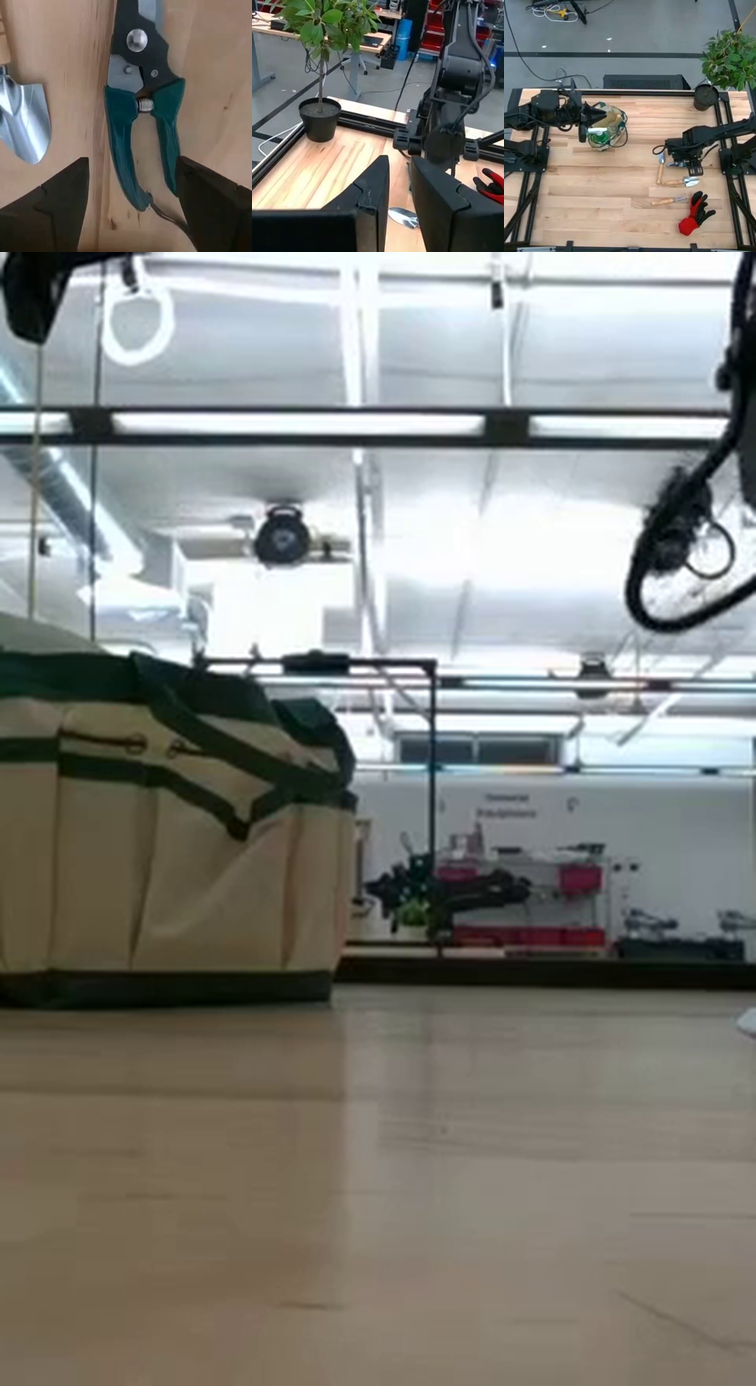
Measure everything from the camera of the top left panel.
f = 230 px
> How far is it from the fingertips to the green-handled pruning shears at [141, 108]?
45 millimeters
